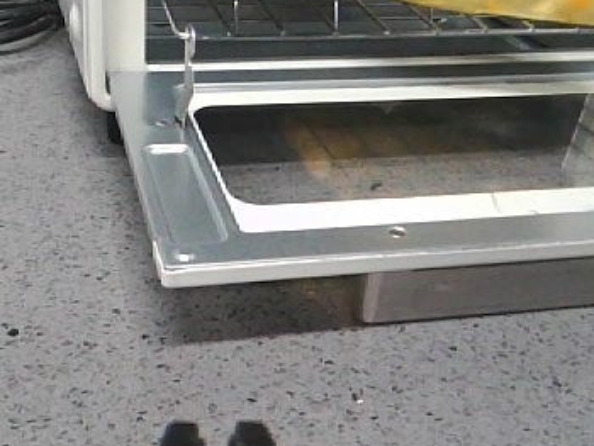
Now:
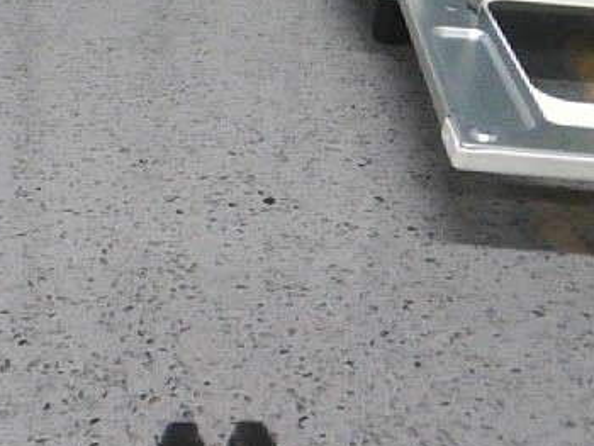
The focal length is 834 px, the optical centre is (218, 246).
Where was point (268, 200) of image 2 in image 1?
[12, 332]
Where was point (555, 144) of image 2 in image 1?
[244, 254]
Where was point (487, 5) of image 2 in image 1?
[194, 114]
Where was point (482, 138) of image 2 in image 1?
[183, 258]
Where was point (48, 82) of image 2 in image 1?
out of view
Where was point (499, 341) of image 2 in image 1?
hidden
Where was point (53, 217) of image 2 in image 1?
out of view
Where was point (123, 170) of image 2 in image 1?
out of view
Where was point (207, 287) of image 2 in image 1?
out of view
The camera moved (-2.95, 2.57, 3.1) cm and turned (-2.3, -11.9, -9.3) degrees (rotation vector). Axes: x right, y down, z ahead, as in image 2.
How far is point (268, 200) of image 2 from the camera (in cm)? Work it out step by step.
Match in image 1: (12, 332)
Lens distortion: small
Without the rotation = (12, 332) rotated by (2.3, 11.9, 9.3) degrees = (181, 277)
Parallax in x = 181 - 268 = -87 px
Pixels from centre = 181 - 218 = -37 px
Depth = (focal length * move right - pixels from centre * move ahead) / parallax = (834 * (-2.95) - (-37) * 3.1) / (-87) = (-2460.3 - (-114.7)) / (-87) = -2345.6 / (-87) = 27.0 cm
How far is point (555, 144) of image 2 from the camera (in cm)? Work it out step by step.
Match in image 1: (244, 254)
Lens distortion: small
Without the rotation = (244, 254) rotated by (2.3, 11.9, 9.3) degrees = (421, 239)
Parallax in x = 421 - 555 = -134 px
Pixels from centre = 421 - 218 = 203 px
Depth = (focal length * move right - pixels from centre * move ahead) / parallax = (834 * (-2.95) - 203 * 3.1) / (-134) = (-2460.3 - 629.3) / (-134) = -3089.6 / (-134) = 23.1 cm
